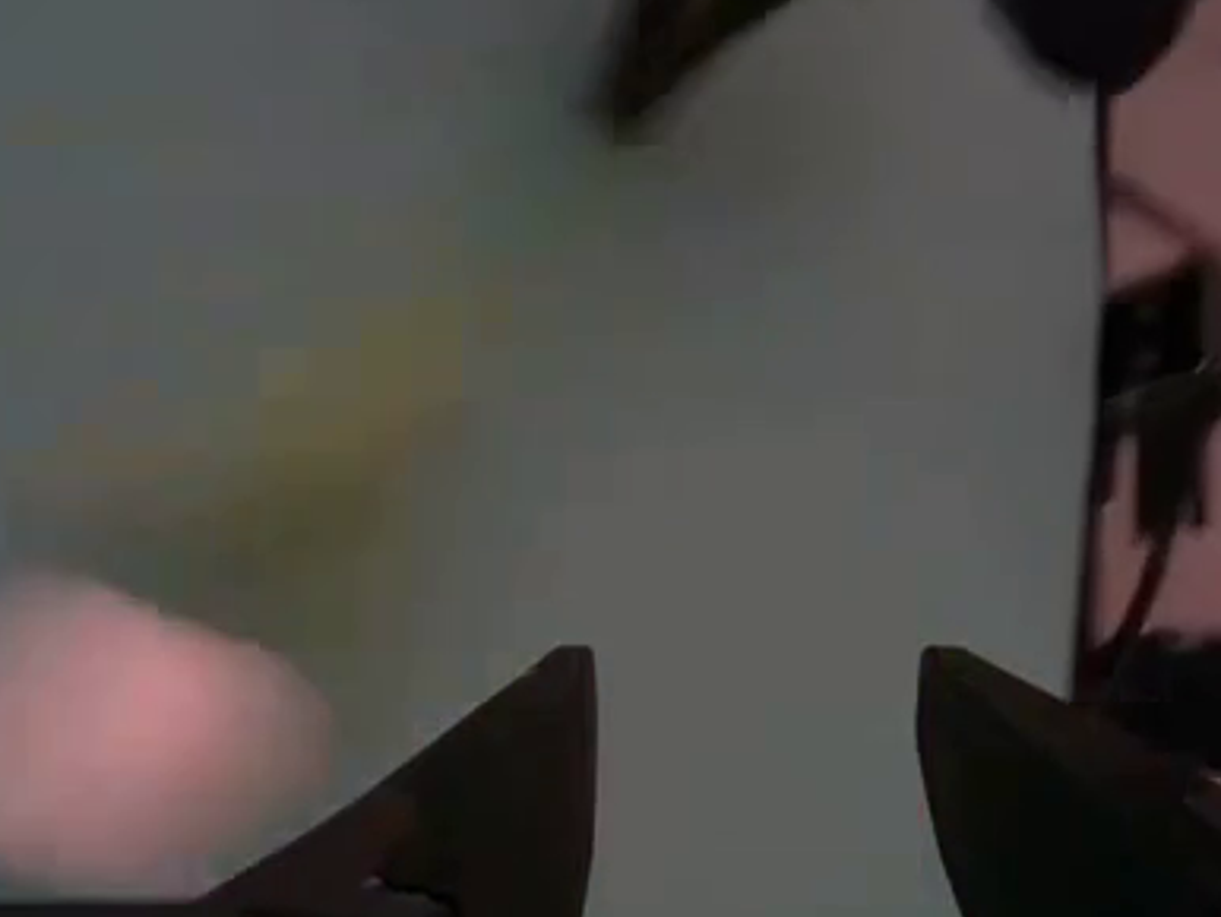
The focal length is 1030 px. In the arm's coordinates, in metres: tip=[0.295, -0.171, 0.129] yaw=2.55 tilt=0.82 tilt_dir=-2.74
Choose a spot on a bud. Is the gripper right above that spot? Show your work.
Bud: pixel (80, 728)
Going straight down, the gripper lands at: (407, 776)
Offset right in the image ≈ -0.062 m
Offset up in the image ≈ 0.006 m
Image right, in the arm's axes = (cos(yaw), sin(yaw)) = (cos(2.55), sin(2.55)) = (-0.830, 0.558)
Image up, in the arm's axes = (-sin(yaw), cos(yaw)) = (-0.558, -0.830)
Move = offset right × image right + offset up × image up = -0.062 × (-0.830, 0.558) + 0.006 × (-0.558, -0.830) = (0.048, -0.040) m
Target = tip + move = (0.295, -0.171) + (0.048, -0.040) = (0.343, -0.211) m
Distance to move = √(0.048² + (-0.040)²) = 0.062 m
Lined up (within 0.02 m)? 0.062 ≥ 0.02, so no
